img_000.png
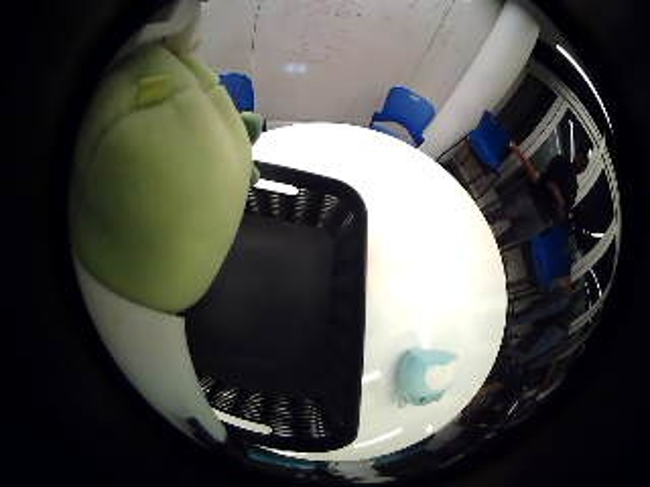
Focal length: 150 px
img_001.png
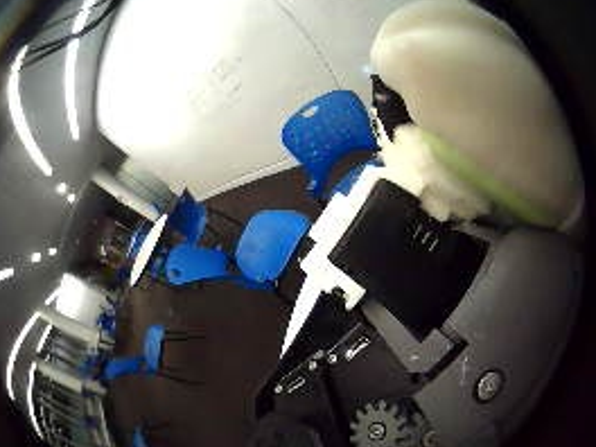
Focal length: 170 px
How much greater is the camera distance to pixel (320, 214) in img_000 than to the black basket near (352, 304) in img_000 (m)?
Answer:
0.112 metres
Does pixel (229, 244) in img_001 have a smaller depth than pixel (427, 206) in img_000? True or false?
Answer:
false
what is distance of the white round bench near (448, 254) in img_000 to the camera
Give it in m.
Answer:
0.350 metres
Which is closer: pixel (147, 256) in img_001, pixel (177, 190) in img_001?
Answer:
pixel (147, 256) in img_001
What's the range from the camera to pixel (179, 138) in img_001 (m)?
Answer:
1.935 metres
